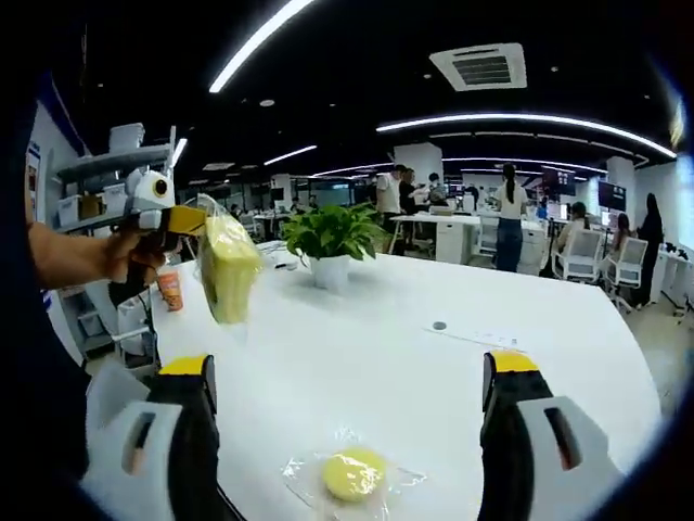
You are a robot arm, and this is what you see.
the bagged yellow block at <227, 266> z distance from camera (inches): 6
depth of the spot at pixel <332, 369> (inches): 17
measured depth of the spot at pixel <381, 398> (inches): 13
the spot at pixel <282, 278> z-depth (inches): 38
